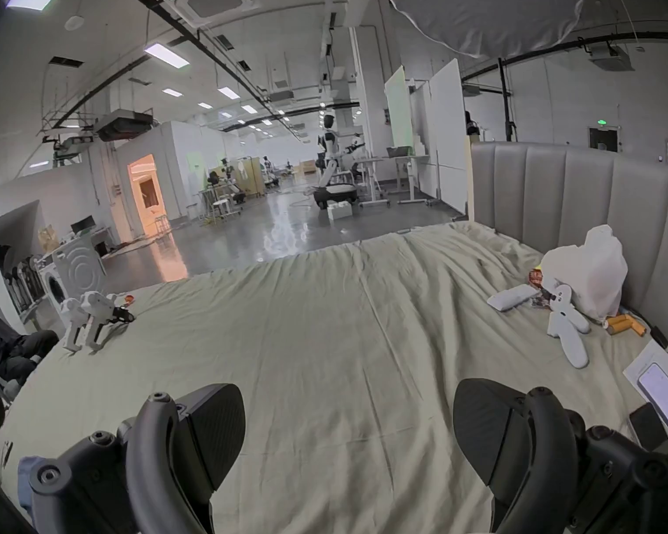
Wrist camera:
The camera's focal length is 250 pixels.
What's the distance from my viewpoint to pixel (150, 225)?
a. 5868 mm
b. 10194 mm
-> a
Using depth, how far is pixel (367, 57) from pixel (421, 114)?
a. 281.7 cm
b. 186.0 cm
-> a
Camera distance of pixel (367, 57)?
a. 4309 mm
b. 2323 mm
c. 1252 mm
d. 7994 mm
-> a
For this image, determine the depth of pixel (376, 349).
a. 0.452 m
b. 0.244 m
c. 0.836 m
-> a
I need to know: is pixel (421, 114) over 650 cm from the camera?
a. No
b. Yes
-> a
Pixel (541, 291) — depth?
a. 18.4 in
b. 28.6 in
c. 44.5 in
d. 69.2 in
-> a
